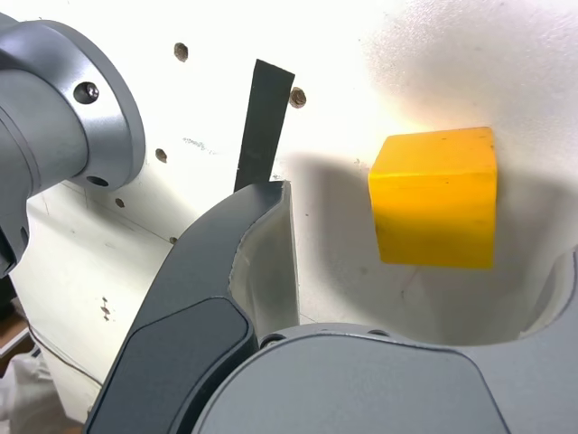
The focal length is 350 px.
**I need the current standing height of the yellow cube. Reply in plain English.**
I'd say 40mm.

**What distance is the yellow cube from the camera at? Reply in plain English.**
About 119mm.

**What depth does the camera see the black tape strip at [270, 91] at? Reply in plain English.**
Roughly 166mm.

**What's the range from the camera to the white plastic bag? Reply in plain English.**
That's 795mm.

